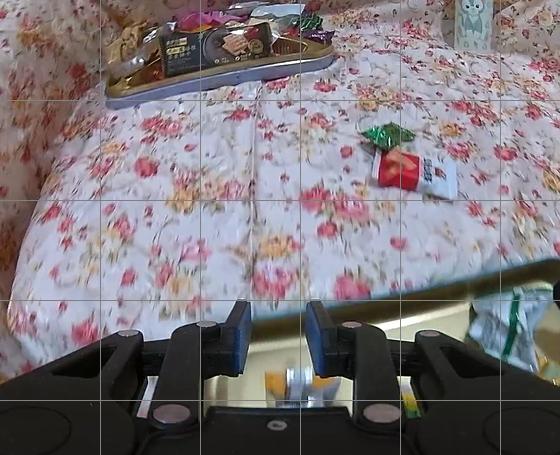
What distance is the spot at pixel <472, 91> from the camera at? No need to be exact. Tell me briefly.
39 cm, roughly.

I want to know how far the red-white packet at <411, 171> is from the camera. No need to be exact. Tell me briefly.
30 cm or so.

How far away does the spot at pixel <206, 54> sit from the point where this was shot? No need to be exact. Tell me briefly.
Maybe 40 cm.

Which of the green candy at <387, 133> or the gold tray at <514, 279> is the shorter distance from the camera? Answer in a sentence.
The gold tray is nearer the lens.

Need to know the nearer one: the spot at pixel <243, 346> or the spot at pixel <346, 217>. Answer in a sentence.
The spot at pixel <243, 346> is in front.

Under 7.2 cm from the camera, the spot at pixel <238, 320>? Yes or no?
no

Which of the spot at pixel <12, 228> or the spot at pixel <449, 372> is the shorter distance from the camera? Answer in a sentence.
The spot at pixel <449, 372> is closest.

